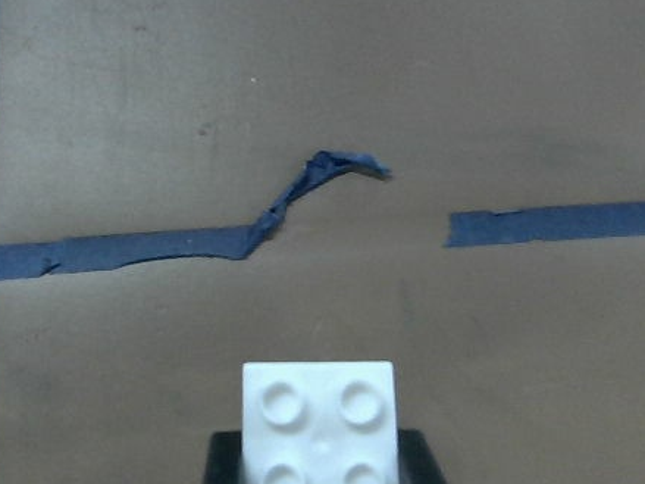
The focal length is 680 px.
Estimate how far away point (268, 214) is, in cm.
19.2
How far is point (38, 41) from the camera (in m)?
0.21
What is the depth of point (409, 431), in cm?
15.5
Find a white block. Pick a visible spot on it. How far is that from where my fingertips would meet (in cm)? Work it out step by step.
Where the fingertips would meet: pixel (317, 479), depth ≈ 16.0 cm
White block: pixel (319, 420), depth ≈ 13.8 cm
Ahead = object depth − fingertip depth = 13.8 − 16.0 = -2.2 cm
Right of the fingertips ≈ -0.1 cm
Down from the fingertips ≈ -2.0 cm
Total distance = √(ahead² + right² + down²) = √((-2.2)² + (-0.1)² + (-2.0)²) = 3.0 cm
